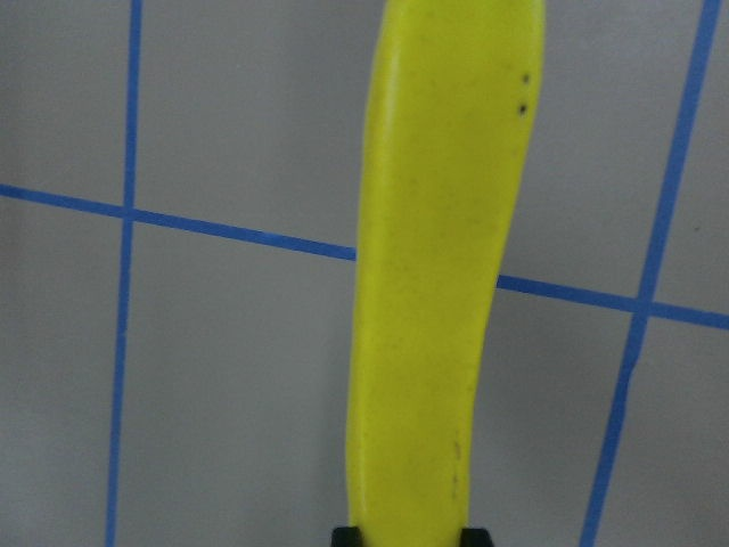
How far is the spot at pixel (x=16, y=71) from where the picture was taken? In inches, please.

17.2 inches

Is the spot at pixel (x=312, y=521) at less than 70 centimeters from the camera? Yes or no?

Yes

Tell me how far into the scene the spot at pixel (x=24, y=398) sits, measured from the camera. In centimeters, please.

48.5 centimeters

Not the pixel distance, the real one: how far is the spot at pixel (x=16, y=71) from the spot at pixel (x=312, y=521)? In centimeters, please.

44.8 centimeters

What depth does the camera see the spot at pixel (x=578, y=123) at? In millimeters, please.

343 millimeters

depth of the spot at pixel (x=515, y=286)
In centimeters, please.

36.7 centimeters

